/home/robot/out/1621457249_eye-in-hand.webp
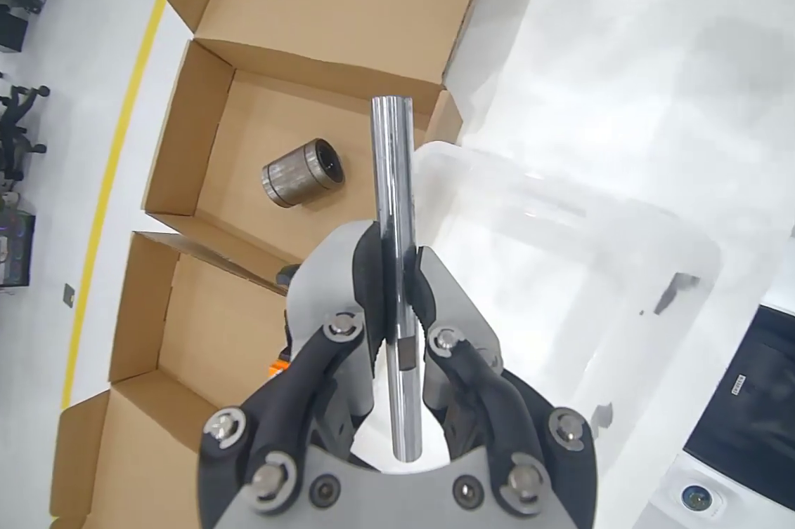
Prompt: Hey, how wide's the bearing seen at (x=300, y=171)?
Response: 5.2 centimetres.

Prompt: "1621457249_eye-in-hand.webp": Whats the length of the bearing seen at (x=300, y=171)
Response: 8.5 centimetres.

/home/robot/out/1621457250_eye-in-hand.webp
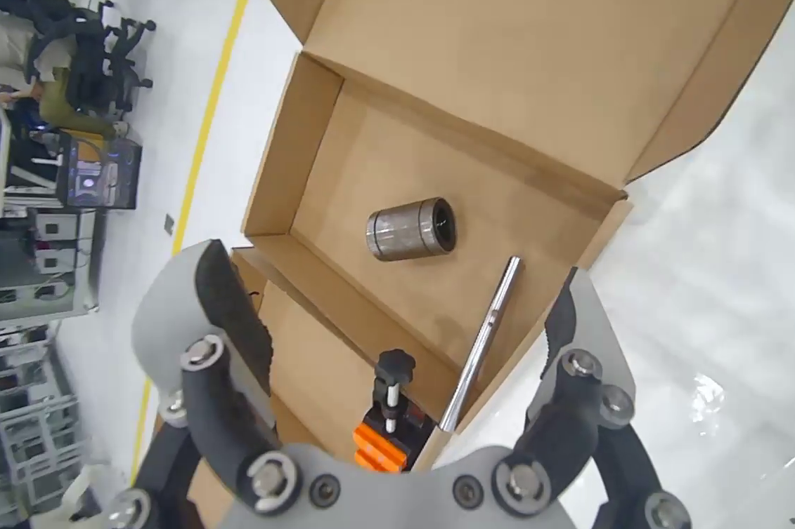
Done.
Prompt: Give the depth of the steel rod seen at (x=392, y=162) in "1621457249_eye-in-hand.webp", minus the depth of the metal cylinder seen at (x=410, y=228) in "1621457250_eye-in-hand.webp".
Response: -16.5 centimetres.

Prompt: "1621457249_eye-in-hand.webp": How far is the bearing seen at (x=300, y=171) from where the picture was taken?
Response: 32.8 centimetres.

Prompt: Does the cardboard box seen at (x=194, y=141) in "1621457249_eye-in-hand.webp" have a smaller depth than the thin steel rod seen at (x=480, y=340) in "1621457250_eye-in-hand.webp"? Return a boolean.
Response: False

